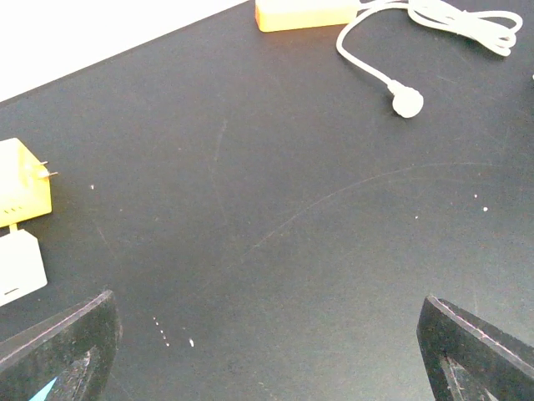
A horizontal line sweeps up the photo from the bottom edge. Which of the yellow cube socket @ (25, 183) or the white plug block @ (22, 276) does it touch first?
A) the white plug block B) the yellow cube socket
A)
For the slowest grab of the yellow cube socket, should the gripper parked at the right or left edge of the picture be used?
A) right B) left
A)
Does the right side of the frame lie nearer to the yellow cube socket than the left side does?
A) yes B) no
B)
